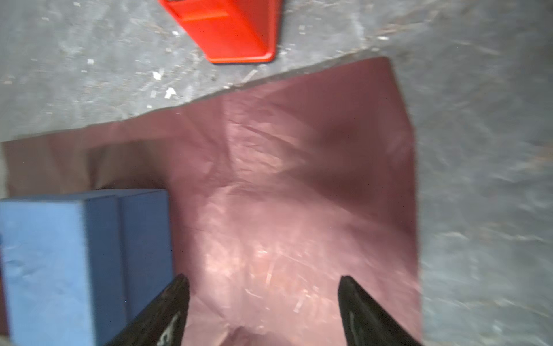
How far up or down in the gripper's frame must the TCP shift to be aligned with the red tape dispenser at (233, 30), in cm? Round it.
up by 11
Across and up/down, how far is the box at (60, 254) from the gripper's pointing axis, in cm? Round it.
left by 15, down by 3
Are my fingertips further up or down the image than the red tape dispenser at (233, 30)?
down
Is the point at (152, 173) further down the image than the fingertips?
no
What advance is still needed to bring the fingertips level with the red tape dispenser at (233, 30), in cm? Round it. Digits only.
8
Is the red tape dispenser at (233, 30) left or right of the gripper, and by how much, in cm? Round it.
left by 2
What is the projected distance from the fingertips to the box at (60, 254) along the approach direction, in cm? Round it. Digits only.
4
